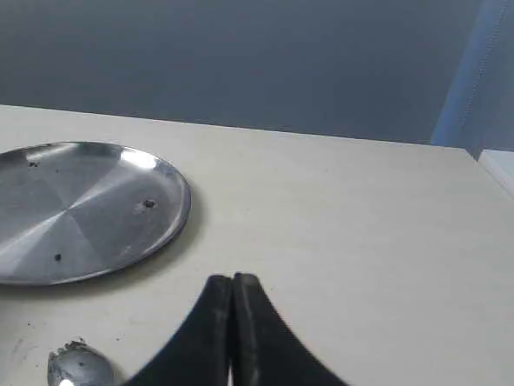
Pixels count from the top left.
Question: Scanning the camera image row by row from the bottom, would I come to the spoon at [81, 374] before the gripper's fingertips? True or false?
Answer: True.

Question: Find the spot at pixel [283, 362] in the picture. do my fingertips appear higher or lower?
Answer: Higher.

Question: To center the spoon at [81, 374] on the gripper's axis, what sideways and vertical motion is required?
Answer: Left 9.9 cm, down 14.0 cm.

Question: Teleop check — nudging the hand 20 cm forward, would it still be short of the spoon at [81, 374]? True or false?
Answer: False.

